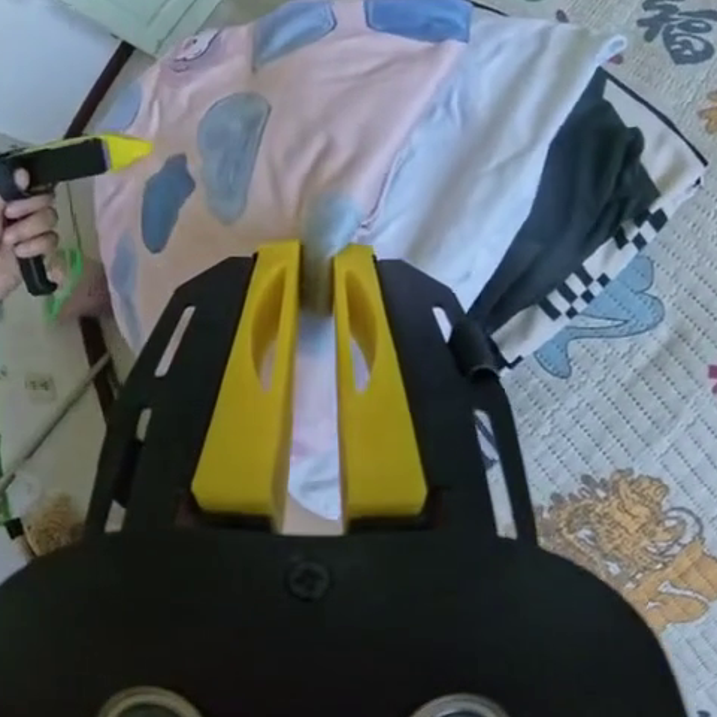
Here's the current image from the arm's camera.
- Distance from camera: which is greater, the point at x=551, y=537 or the point at x=160, y=436? Tell me briefly.
- The point at x=551, y=537 sits farther back.
- Distance from camera: which is greater, the point at x=266, y=445 or the point at x=628, y=375? Tell me briefly.
- The point at x=628, y=375 sits farther back.
- Could you estimate how far the point at x=188, y=417 is from the camera in cm? Tell me briefly.
- 7.3 centimeters from the camera.
- Say the depth of the point at x=366, y=427. Give it in cm. Tell me briefly.
- Estimated at 7.5 centimeters.
- Can you tell how far the point at x=360, y=545 is from the camera in cm? Tell me briefly.
- Close to 5.6 centimeters.
